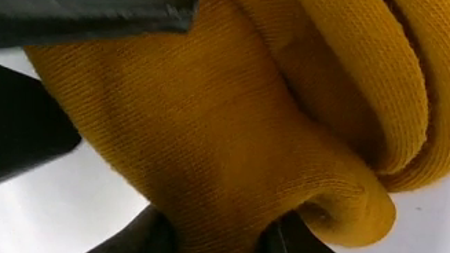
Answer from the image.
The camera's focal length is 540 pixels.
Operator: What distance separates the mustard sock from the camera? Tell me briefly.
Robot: I'd say 11.8 cm.
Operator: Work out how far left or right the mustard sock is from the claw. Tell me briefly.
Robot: Estimate: 0.9 cm right.
